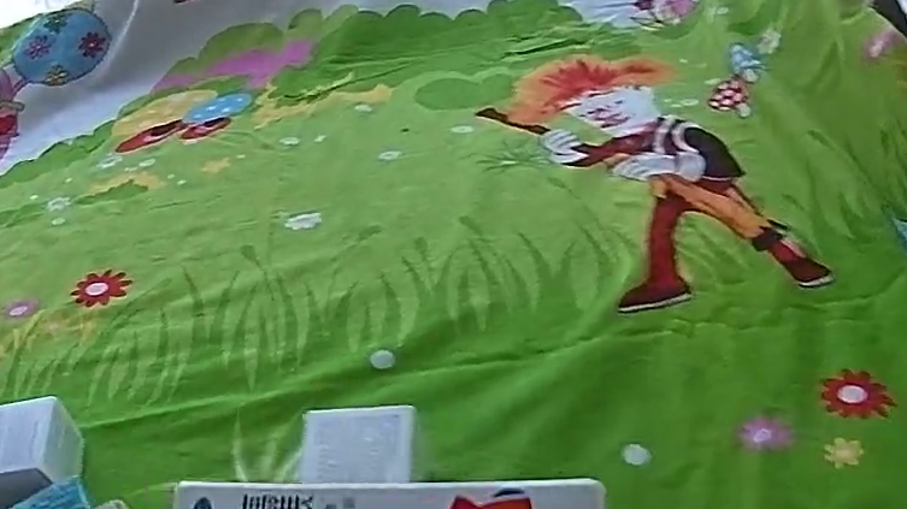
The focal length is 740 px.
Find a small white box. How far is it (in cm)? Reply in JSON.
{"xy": [349, 441], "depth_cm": 26.2}
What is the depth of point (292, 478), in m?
0.303
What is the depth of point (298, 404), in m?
0.328
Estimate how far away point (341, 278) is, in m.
0.379
